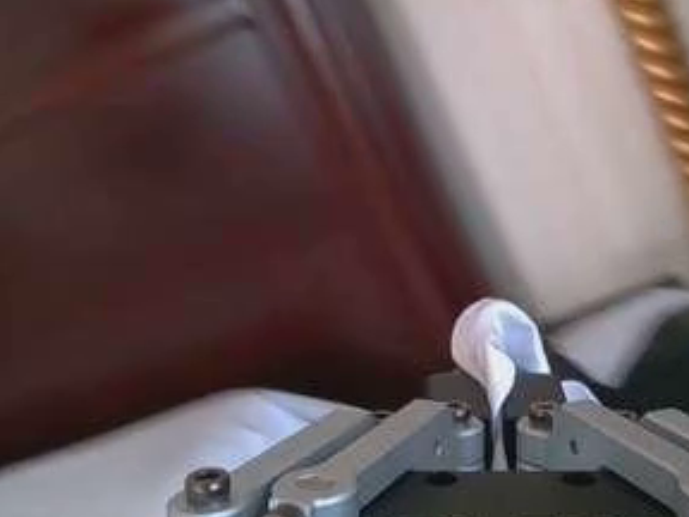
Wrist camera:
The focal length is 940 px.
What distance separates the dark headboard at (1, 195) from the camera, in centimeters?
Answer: About 83.6 cm.
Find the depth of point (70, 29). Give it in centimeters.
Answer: I'd estimate 77.1 cm.
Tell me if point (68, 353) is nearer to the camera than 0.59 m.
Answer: no
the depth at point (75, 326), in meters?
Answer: I'd estimate 0.872 m.
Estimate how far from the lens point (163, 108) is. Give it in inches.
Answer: 30.6 in from the camera.
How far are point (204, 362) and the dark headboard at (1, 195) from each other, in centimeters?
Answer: It comes to 22.7 cm.
